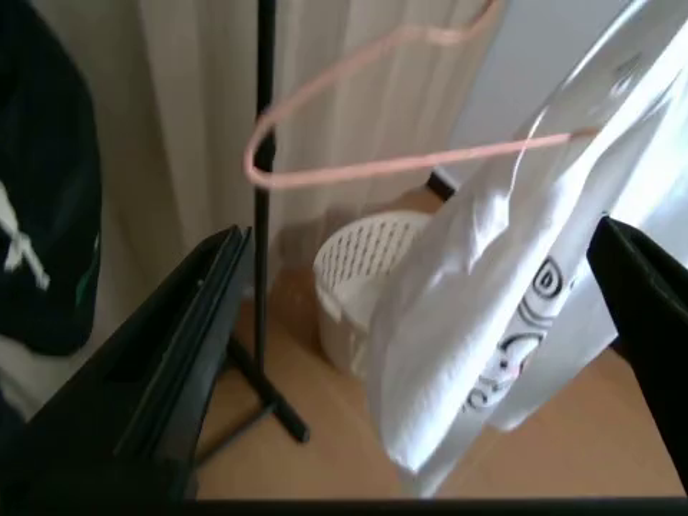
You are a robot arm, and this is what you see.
Operator: which one closer to camera, point 291,242 or point 548,49?
Robot: point 548,49
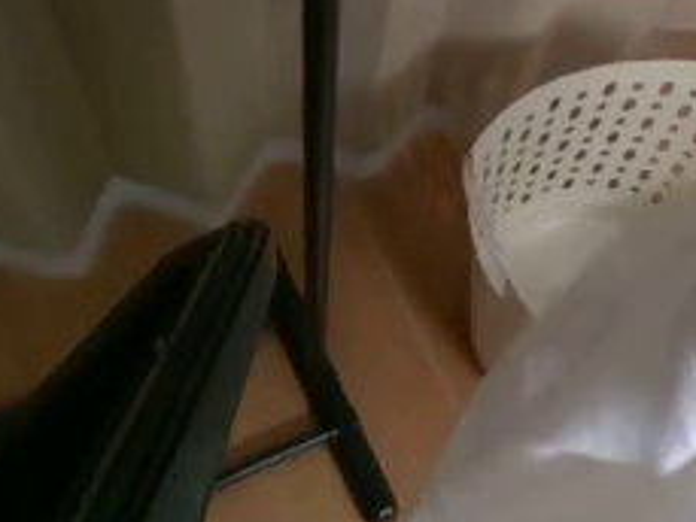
Operator: which one closer to camera, point 621,198 or point 691,101?
Robot: point 691,101
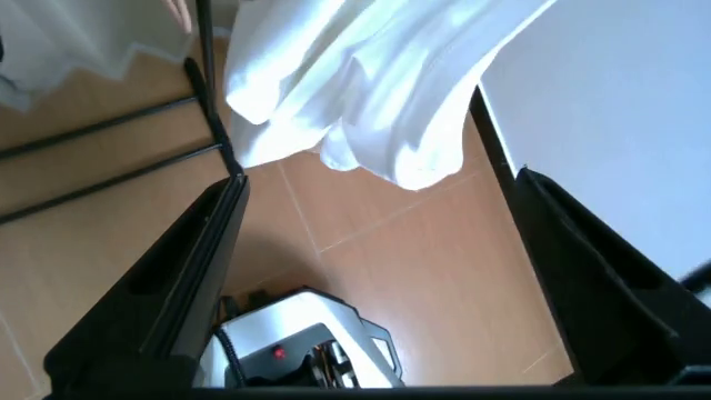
Operator: which one closer to camera, point 292,348 or point 471,147?
Robot: point 292,348
